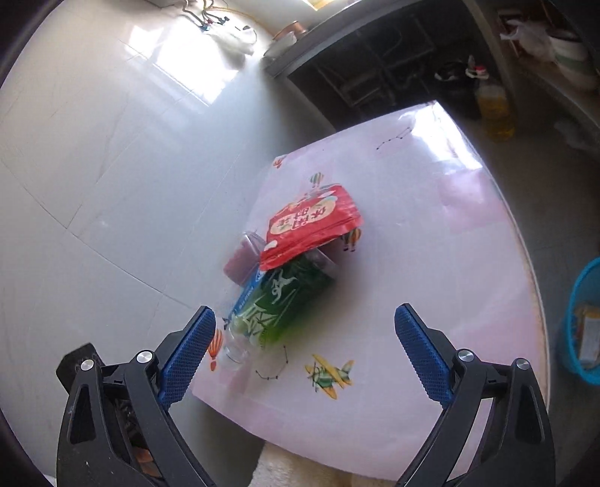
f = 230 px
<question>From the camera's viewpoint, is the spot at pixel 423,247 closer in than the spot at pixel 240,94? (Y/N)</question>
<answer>Y</answer>
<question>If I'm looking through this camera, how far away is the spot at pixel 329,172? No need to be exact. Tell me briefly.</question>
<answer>Somewhere near 0.47 metres.</answer>
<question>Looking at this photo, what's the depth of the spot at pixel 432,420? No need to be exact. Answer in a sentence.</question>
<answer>I'd say 0.13 metres.</answer>
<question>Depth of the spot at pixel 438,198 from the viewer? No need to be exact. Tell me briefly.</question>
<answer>0.25 metres or so.</answer>
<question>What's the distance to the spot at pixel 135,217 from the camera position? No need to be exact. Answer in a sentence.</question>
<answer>It's 0.45 metres away.</answer>
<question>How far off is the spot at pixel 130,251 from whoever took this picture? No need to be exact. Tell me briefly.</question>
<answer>About 0.43 metres from the camera.</answer>
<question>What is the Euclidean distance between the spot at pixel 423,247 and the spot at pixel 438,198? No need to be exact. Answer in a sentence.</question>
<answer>It comes to 0.07 metres.</answer>
